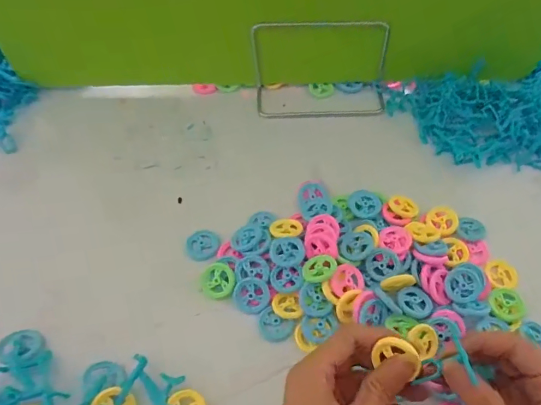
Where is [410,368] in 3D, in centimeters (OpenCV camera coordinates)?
(8.2, 9.8, 23.6)

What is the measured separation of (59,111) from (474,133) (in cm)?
45.4

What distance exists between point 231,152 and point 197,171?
0.145 feet

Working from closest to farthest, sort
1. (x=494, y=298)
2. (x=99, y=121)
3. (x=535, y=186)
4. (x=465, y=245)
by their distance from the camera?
(x=494, y=298), (x=465, y=245), (x=535, y=186), (x=99, y=121)

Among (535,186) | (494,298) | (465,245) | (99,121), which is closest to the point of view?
(494,298)

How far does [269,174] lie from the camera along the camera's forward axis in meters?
0.46

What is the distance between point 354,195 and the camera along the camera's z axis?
402 mm

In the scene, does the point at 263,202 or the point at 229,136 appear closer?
the point at 263,202

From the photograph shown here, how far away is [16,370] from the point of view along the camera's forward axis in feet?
1.06

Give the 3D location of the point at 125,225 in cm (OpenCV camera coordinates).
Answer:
(-13.4, 2.2, 41.5)

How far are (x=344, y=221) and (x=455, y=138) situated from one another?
167 mm

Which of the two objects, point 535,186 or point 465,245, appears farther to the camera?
point 535,186

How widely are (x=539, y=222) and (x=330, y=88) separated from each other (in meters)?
0.28

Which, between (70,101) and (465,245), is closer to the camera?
(465,245)

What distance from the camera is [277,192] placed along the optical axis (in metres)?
0.45

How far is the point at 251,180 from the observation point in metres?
0.45

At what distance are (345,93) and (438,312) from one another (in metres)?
0.29

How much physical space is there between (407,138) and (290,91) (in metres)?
0.15

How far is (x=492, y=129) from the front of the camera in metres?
0.43

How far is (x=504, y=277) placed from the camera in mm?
350

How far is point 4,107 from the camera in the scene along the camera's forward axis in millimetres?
496

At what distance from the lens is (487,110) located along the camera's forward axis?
1.447 feet

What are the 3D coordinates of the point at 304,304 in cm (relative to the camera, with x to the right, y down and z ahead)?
(2.9, 8.4, 33.9)
